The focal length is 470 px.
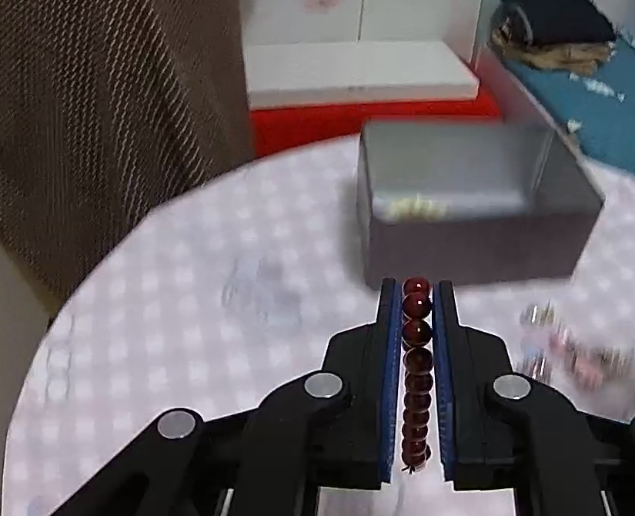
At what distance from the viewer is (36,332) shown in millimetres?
948

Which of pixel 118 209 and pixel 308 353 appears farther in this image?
pixel 118 209

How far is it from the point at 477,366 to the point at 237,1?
984mm

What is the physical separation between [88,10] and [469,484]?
2.094ft

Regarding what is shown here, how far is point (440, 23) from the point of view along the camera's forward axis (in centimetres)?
128.3

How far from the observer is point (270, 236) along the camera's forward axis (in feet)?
1.08

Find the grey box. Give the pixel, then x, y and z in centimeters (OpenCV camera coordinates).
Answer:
[477, 235], at (8.9, -1.2, 25.4)

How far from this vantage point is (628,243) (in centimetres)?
30.8

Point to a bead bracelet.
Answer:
[417, 373]

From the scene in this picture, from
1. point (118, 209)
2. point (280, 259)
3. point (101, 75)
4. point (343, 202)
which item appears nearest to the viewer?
point (280, 259)

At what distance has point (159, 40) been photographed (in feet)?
1.78

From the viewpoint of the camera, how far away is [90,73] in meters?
0.56

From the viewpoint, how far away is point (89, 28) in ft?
1.69

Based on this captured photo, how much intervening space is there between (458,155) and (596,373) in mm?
163

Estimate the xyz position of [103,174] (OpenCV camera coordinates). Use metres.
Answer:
(-0.331, -0.111, 0.662)

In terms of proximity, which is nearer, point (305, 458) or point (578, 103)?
point (305, 458)

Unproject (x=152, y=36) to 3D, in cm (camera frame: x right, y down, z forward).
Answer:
(-22.4, -26.8, 53.4)

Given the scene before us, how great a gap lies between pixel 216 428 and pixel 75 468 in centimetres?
20.4

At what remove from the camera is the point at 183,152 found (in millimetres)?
643
